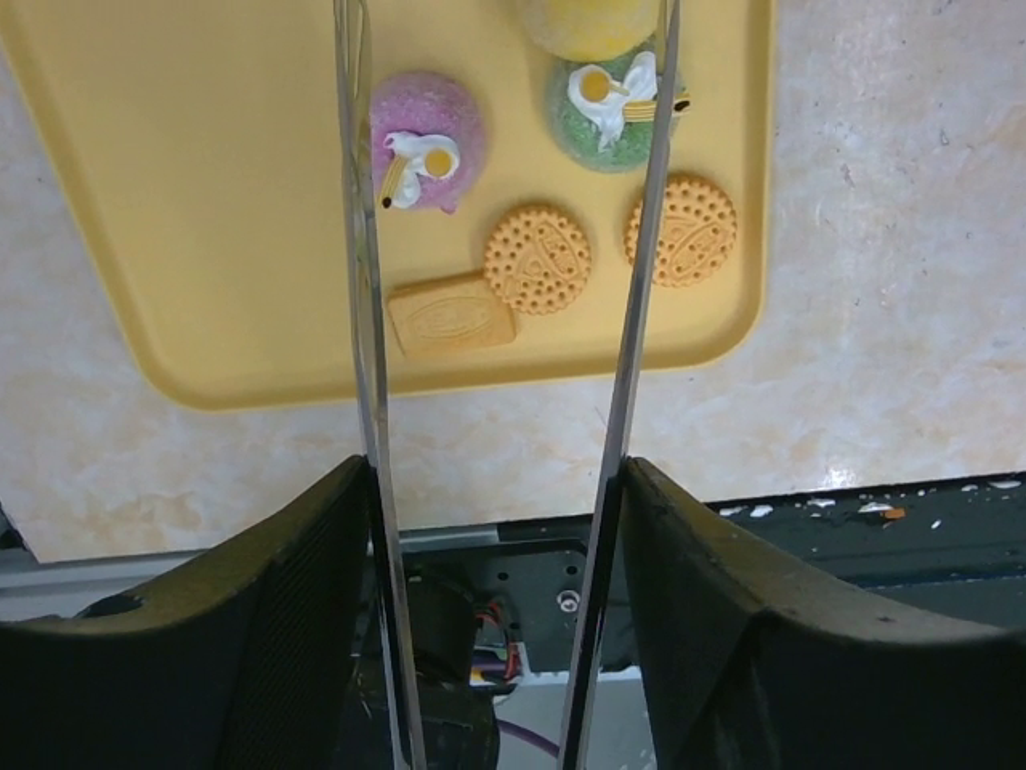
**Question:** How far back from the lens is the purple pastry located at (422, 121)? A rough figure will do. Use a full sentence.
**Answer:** The z-distance from the camera to the purple pastry located at (422, 121) is 27 centimeters.

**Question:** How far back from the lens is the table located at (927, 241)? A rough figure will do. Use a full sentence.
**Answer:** The z-distance from the camera to the table located at (927, 241) is 31 centimeters.

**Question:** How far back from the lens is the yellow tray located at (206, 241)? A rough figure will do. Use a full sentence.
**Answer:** The z-distance from the camera to the yellow tray located at (206, 241) is 33 centimeters.

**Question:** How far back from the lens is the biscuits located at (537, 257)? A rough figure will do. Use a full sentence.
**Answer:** The z-distance from the camera to the biscuits located at (537, 257) is 31 centimeters.

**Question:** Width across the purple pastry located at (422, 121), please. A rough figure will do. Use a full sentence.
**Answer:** Edge to edge, the purple pastry located at (422, 121) spans 5 centimeters.

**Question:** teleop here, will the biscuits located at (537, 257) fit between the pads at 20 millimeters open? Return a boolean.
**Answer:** false

